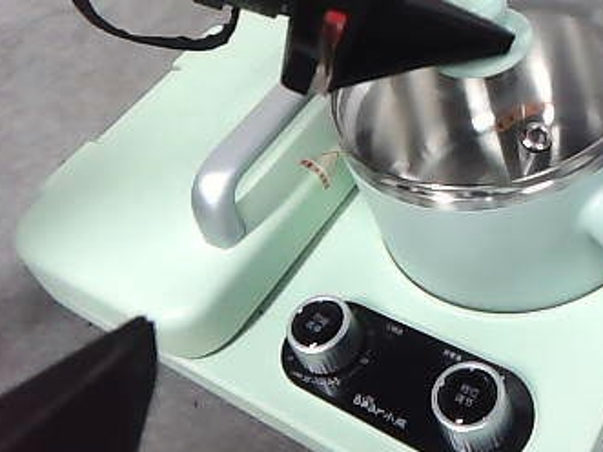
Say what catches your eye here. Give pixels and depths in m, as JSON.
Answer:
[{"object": "steamer", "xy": [505, 237], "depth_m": 0.348}]

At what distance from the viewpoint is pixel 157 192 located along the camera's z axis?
1.582 feet

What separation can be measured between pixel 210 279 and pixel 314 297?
5.5 cm

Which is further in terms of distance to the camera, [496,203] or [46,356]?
[46,356]

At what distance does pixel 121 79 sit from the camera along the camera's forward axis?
0.735 m

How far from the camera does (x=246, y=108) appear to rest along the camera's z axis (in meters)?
0.501

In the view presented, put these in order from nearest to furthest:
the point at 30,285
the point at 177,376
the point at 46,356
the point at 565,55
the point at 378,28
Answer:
the point at 378,28 < the point at 565,55 < the point at 177,376 < the point at 46,356 < the point at 30,285

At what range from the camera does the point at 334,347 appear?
1.290 feet

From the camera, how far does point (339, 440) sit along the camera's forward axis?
385 mm

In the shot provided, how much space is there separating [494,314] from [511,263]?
4.2cm

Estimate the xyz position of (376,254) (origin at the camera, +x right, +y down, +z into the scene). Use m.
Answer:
(0.040, 0.015, 0.444)

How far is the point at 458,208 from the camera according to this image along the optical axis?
34.1 centimetres

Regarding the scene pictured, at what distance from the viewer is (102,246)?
1.544ft

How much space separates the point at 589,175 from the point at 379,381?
0.139 m

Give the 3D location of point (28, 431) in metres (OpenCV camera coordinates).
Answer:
(-0.029, 0.022, 0.096)

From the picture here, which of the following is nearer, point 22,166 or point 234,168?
point 234,168

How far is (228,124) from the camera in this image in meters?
0.497

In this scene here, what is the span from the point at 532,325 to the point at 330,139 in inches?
6.10
